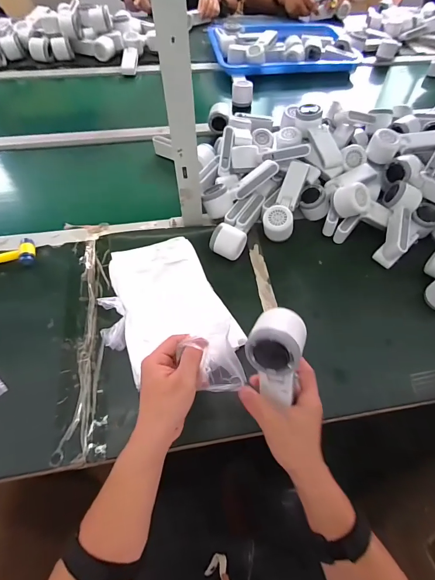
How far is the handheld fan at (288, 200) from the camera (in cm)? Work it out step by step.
Opposite edges: (295, 160), (272, 241)
Actual span ~ 17.0 cm
Span in pixels = sqrt((295 - 272)**2 + (241 - 160)**2) = 84 px
Focal length ~ 330 px
Distance from the camera = focal length * actual span / span in pixels = 330 * 17.0 / 84 = 66.8 cm
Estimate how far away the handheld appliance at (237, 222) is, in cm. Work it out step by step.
Opposite edges: (255, 192), (224, 258)
Actual span ~ 14.6 cm
Span in pixels = sqrt((255 - 224)**2 + (258 - 192)**2) = 73 px
Distance from the camera = focal length * actual span / span in pixels = 330 * 14.6 / 73 = 66.0 cm
